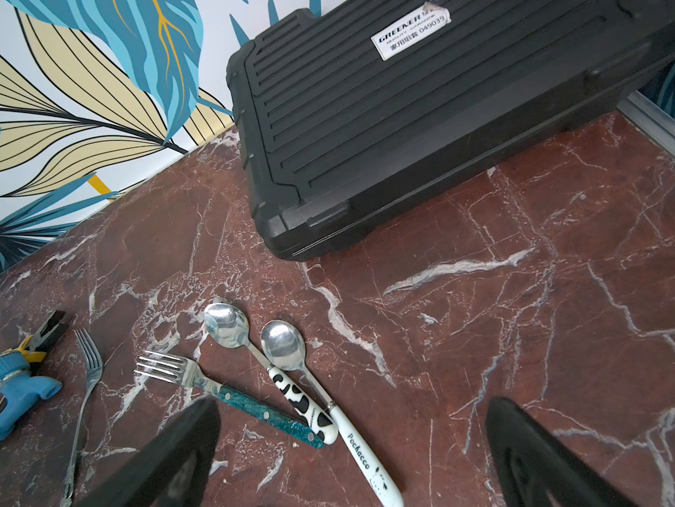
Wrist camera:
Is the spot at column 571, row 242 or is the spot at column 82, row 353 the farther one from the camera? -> the spot at column 82, row 353
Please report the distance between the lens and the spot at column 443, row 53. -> 0.237m
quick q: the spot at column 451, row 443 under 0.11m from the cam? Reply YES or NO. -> NO
